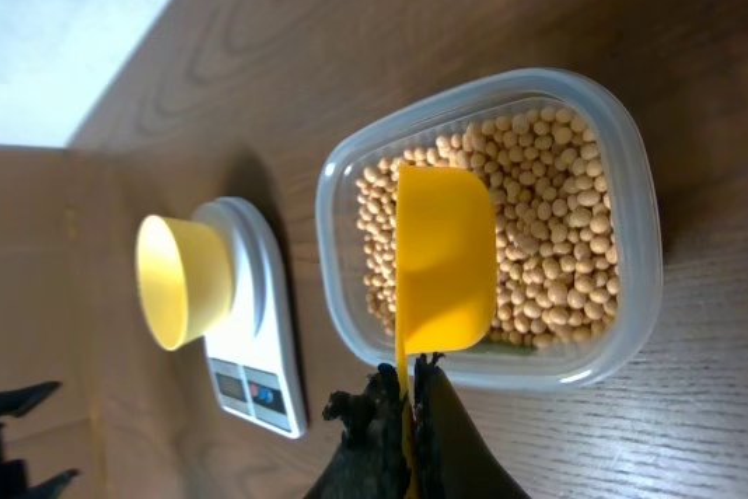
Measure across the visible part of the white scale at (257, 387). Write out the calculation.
Actual size ≈ 22.0 cm
Opposite edges: (228, 198), (261, 427)
Size in pixels = √((261 − 228)² + (427 − 198)²) = 231 px
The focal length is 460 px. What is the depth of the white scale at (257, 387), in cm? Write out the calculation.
Distance from the camera = focal length × actual size ÷ size in pixels = 460 × 22.0 ÷ 231 = 43.8 cm
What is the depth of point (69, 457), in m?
0.976
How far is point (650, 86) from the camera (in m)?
0.195
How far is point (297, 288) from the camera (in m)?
0.396
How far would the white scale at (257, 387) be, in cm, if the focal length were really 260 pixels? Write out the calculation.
Distance from the camera = focal length × actual size ÷ size in pixels = 260 × 22.0 ÷ 231 = 24.8 cm
